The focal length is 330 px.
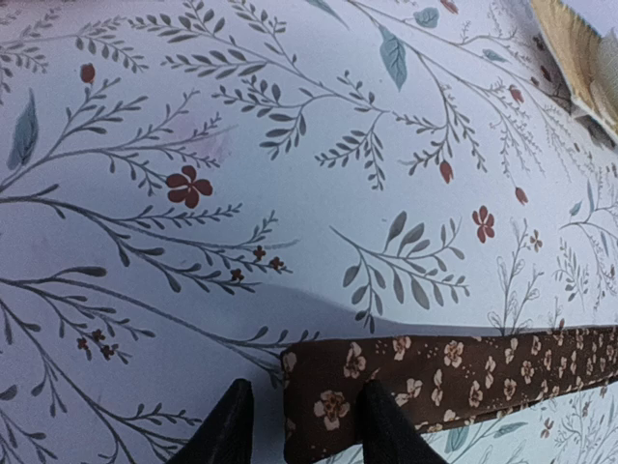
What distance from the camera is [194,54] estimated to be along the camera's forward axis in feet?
0.367

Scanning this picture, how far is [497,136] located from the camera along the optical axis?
0.510 ft

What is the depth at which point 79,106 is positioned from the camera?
0.095 m

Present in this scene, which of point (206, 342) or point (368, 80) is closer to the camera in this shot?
point (206, 342)

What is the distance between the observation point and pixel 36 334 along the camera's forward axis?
3.07 inches

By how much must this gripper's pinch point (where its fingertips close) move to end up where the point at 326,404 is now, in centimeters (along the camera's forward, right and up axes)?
(-0.9, 0.6, 0.1)

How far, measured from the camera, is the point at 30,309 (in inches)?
3.11

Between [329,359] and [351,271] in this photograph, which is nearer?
[329,359]

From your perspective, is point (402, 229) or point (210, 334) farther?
point (402, 229)

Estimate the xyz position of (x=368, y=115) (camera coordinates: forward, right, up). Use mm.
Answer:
(130, 26, 46)

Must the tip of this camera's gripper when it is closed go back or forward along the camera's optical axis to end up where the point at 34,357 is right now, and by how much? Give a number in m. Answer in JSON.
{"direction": "back", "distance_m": 0.017}

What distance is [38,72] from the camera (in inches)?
3.57

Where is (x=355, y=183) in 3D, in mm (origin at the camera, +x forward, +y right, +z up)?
(122, 19, 16)

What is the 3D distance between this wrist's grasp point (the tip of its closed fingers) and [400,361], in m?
0.033

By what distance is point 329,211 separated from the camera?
0.382 feet

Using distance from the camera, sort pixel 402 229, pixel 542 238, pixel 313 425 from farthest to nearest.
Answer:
pixel 542 238
pixel 402 229
pixel 313 425

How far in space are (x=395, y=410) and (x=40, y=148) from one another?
13.9 centimetres

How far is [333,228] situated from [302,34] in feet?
0.286

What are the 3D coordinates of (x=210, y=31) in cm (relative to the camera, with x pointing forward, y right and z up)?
(11.6, -3.9, 8.1)

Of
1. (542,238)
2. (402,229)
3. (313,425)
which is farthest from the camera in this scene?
(542,238)

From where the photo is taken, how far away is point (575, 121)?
0.660 ft

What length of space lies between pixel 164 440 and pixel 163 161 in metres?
0.092

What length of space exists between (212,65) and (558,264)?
0.209 meters

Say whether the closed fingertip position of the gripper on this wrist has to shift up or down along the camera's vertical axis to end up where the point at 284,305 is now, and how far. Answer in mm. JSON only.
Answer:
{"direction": "up", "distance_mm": 26}

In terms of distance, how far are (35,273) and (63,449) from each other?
0.061 meters

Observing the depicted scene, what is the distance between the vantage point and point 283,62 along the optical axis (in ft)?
0.402

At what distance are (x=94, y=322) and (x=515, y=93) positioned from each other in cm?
24.9
